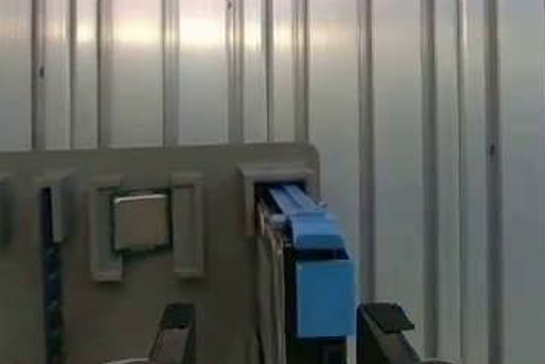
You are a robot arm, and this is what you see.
Width-wise, the small square chip at (138, 223) comes in at 3.1 cm.
The slatted aluminium table at (519, 105) is at a depth of 37.9 cm.
